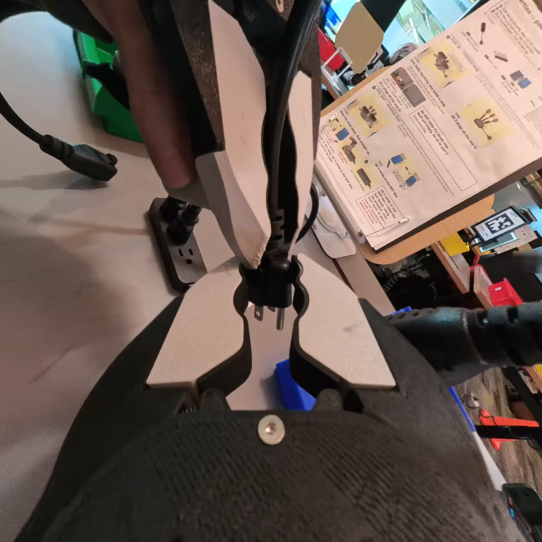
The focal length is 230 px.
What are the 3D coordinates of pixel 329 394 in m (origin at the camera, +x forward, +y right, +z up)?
(0.060, 0.015, -0.032)

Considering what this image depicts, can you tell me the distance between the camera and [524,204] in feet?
13.79

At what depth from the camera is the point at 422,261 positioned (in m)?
1.52

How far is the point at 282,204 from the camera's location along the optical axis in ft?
0.41

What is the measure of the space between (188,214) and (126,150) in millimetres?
165

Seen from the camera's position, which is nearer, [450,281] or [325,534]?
[325,534]

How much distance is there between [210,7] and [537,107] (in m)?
0.59

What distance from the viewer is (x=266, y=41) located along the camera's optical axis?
10.0 centimetres

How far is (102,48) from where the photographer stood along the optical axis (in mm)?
356

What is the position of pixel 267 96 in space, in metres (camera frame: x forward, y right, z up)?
(0.097, -0.002, 0.074)

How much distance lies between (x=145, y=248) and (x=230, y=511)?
0.28 metres

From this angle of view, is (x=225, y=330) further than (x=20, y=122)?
No

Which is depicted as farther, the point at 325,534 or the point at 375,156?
the point at 375,156

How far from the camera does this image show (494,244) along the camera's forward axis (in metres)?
2.48

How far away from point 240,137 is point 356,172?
43.2 cm

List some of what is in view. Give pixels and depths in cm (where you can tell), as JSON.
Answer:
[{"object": "black power strip", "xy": [181, 264], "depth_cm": 26.4}, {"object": "green bin", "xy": [108, 96]}, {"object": "black three-prong plug", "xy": [270, 288], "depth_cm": 12.4}, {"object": "instruction sheet", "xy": [425, 132], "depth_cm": 41.7}]

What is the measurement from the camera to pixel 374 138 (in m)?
0.44

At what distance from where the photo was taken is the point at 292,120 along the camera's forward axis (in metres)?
0.11
